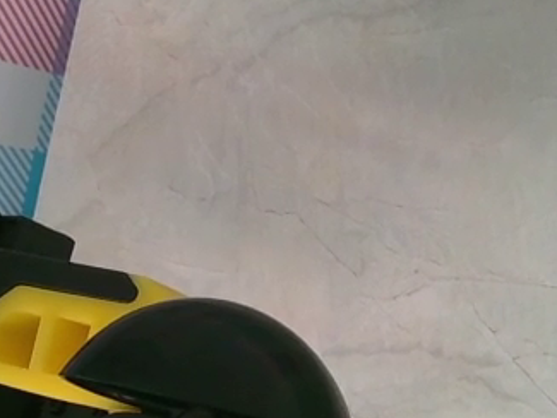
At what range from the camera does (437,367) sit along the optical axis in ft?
1.081

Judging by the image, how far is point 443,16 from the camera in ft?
1.154

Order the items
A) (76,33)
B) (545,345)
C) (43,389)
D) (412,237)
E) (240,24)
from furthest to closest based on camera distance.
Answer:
(76,33) > (240,24) > (412,237) > (545,345) > (43,389)

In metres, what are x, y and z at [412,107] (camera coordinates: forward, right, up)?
(0.359, 0.068, 0.052)

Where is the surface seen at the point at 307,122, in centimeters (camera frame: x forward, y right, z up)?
(41.3, 1.7, 5.2)

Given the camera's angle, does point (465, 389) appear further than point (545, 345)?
Yes

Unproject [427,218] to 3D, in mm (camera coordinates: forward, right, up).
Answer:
(345, 73, -5)

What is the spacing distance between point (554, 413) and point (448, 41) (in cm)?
18.1

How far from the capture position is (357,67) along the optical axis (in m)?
0.389

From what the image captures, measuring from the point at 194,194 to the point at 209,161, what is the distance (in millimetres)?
28

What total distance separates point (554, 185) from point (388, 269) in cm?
9.2

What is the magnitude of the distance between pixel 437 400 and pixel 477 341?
0.117 feet

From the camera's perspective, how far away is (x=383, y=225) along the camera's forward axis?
1.192 ft

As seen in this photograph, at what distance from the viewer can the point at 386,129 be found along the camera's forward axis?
36.9 cm

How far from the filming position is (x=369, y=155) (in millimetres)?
376

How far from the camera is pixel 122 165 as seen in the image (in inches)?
22.21

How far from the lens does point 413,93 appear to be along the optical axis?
35.9 cm

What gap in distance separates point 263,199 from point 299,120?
5.5cm

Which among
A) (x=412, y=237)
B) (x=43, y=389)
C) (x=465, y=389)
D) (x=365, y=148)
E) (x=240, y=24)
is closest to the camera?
(x=43, y=389)

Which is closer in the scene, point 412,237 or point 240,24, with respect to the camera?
point 412,237

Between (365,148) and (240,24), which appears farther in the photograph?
(240,24)

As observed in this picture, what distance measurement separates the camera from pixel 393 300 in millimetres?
353

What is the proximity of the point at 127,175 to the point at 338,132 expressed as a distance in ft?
0.747
